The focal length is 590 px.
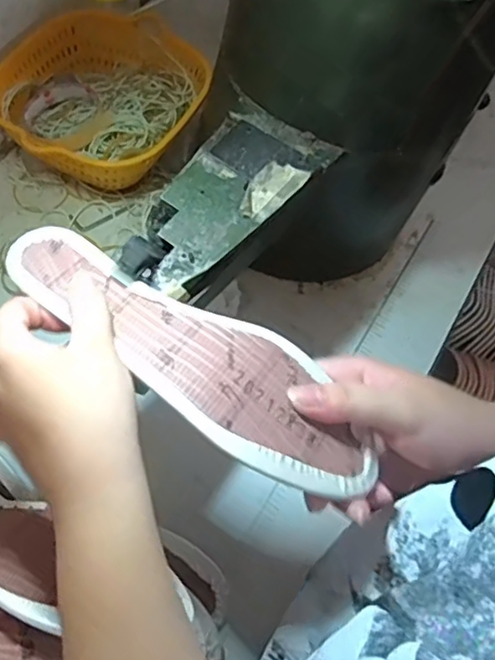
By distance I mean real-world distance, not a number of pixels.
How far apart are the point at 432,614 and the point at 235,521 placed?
0.22 meters

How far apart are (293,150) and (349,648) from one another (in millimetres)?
302

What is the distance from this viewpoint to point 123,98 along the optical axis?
576 mm

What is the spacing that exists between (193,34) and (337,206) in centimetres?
37.3

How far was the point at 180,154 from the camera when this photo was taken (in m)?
0.62

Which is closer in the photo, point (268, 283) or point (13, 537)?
point (13, 537)

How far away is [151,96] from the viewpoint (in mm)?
589

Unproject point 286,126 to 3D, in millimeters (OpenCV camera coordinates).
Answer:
(29, -155, 437)

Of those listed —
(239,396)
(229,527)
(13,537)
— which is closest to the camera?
(239,396)

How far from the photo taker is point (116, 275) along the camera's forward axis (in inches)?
13.98

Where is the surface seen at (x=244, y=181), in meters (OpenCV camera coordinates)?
(-0.003, -0.106, 0.410)

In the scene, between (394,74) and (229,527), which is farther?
(394,74)

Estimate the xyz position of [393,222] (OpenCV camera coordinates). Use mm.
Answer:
(150, -118, 644)

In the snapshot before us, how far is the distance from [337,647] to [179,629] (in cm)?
7.9

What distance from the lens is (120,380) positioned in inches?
11.91

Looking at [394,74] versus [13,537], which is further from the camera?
[394,74]

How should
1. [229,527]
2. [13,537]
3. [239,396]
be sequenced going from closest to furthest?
[239,396]
[13,537]
[229,527]

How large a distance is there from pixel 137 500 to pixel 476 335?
984 mm

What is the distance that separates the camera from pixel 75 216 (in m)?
0.58

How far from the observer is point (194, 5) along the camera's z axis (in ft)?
2.52

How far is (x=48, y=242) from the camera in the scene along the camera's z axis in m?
0.35

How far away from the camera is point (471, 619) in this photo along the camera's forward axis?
0.29m

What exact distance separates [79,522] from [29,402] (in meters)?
0.06
